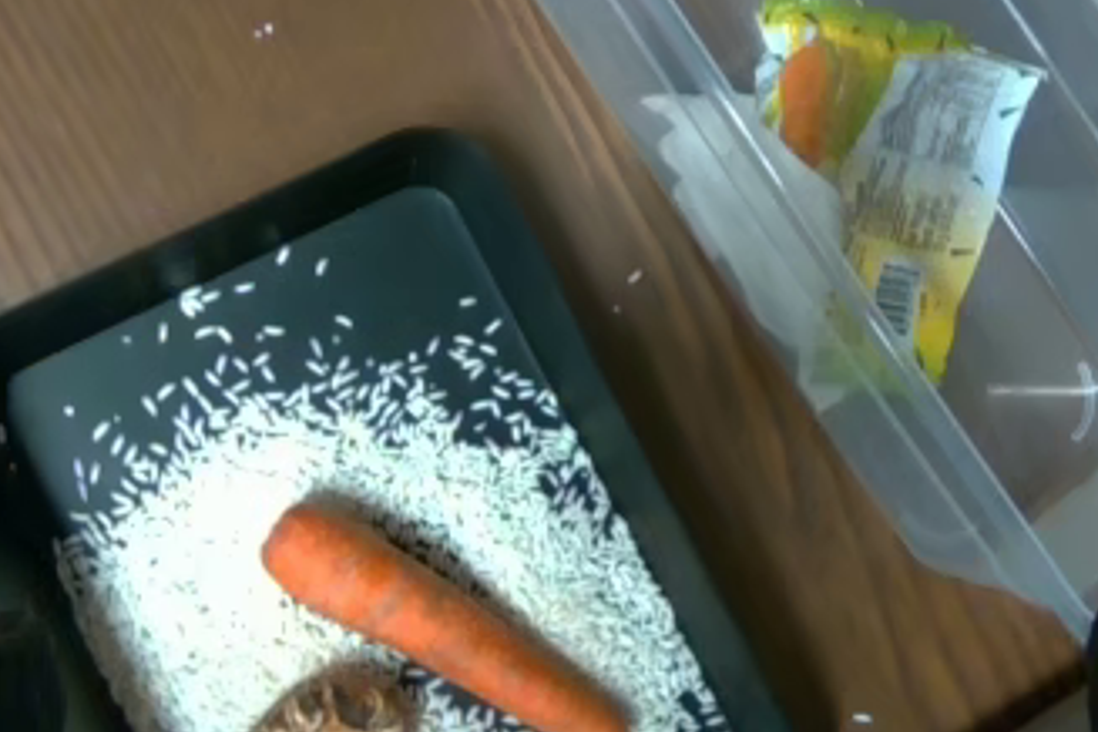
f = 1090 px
length (the carrot at (337,562)): 0.13m
